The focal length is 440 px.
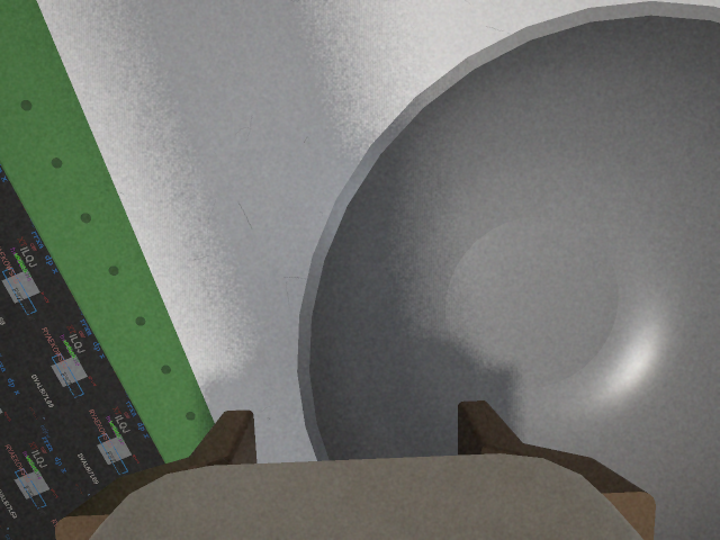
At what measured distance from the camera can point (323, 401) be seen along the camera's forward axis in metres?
0.121

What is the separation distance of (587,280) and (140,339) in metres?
0.171

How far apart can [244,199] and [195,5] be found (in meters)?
0.066

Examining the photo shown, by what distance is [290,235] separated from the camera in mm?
162

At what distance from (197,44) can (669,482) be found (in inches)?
8.76

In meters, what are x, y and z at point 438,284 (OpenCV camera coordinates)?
(0.029, 0.005, 0.162)

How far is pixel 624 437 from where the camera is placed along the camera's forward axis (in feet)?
0.539

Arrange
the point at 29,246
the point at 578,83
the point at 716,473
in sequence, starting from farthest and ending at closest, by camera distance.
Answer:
the point at 29,246, the point at 716,473, the point at 578,83

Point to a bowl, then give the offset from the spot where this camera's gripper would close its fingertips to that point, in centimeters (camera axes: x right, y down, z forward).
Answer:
(538, 260), offset (6.7, -5.6, 2.9)

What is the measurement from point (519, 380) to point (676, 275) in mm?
69

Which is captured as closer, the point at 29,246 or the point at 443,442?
the point at 443,442

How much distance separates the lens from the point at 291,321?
167 mm

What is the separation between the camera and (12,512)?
94.2 centimetres

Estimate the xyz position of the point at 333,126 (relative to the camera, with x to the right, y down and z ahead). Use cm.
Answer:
(-0.9, -5.1, 15.6)

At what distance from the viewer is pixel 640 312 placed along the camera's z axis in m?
0.167

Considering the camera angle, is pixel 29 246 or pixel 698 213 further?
pixel 29 246

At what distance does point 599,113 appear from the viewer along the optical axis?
13.7 cm

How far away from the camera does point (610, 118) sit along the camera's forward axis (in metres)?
0.138
